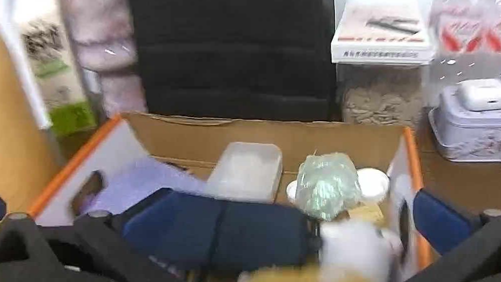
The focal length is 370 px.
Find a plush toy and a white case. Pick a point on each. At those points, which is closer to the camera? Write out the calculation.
Plush toy: pixel (364, 249), depth ≈ 25.8 cm
White case: pixel (249, 169), depth ≈ 36.3 cm
Depths: 25.8 < 36.3
Answer: plush toy
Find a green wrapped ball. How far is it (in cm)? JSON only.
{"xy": [329, 184], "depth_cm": 31.9}
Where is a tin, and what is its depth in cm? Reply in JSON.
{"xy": [479, 126], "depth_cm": 38.5}
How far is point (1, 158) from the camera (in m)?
0.279
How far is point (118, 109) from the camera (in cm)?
51.6
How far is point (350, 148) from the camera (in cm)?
38.1
